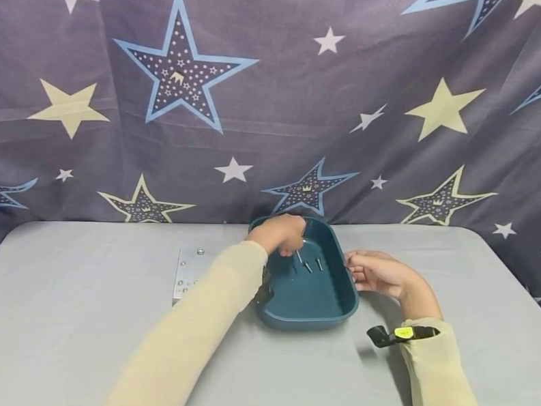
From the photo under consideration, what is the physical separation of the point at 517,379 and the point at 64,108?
81.0 cm

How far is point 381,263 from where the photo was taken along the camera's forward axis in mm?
544

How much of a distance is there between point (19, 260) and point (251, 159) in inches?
18.91

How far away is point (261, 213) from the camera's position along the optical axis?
0.706 meters

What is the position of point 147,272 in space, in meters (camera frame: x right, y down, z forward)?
(-0.227, 0.142, 0.592)

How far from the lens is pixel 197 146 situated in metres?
0.528

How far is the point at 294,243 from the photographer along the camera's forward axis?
0.538 meters

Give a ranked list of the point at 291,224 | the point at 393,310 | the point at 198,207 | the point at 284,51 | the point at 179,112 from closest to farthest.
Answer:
the point at 284,51 → the point at 179,112 → the point at 291,224 → the point at 393,310 → the point at 198,207

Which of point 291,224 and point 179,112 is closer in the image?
point 179,112

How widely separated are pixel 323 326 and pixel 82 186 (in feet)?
1.746

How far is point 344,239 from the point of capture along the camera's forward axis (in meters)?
0.737

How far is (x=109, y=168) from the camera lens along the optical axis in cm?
59.9

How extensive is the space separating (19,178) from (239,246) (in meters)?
0.431

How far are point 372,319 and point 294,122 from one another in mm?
383

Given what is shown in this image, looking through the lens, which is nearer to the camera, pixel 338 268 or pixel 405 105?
pixel 405 105

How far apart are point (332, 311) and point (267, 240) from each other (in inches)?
7.98

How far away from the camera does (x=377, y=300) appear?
61.0 centimetres

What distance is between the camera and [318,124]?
1.675 feet

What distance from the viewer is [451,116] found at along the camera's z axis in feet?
1.877

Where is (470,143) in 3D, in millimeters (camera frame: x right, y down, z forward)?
(336, -111, 601)

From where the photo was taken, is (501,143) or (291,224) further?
(501,143)

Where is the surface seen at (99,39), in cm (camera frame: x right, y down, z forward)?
(-23.3, -24.7, 43.7)

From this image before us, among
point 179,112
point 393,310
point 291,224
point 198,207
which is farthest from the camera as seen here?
point 198,207
